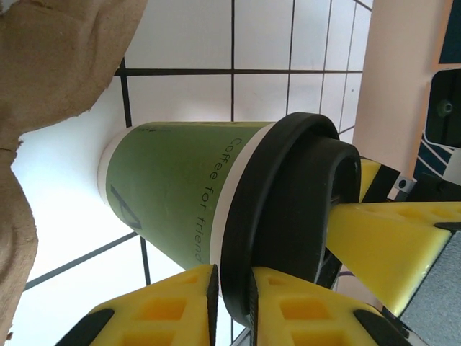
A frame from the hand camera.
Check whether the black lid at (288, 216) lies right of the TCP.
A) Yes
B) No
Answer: A)
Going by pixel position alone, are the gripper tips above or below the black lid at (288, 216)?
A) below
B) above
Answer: A)
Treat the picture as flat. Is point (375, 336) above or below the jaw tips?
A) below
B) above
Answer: A)
